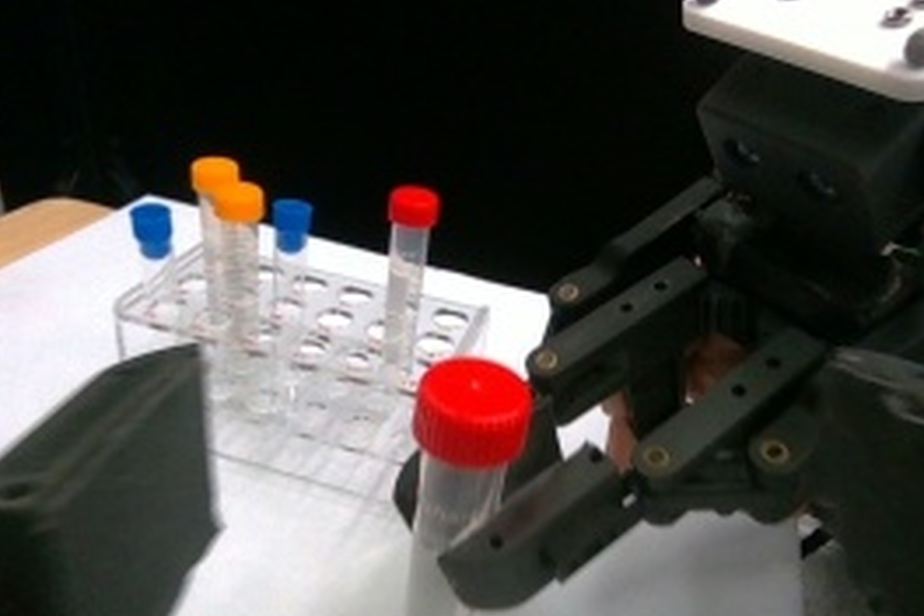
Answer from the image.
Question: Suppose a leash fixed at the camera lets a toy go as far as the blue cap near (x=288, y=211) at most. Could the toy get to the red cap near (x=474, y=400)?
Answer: yes

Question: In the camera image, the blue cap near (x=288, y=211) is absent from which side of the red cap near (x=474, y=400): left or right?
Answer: right

